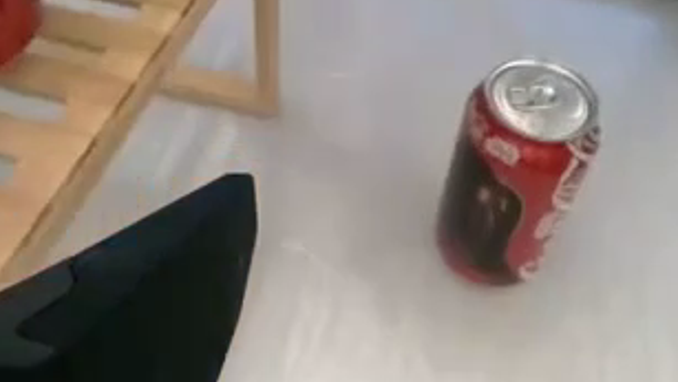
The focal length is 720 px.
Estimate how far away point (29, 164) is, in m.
0.217
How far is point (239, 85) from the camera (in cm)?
47.1
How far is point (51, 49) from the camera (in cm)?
25.1
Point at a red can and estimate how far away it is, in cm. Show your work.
Pixel: (520, 173)
Opposite edges: (453, 156), (577, 190)
Size in the image = sqrt((577 - 453)^2 + (190 - 156)^2) = 129 px
True size ≈ 6.1 cm
Depth = focal length * true size / size in the image = 720 * 6.1 / 129 = 34.0 cm
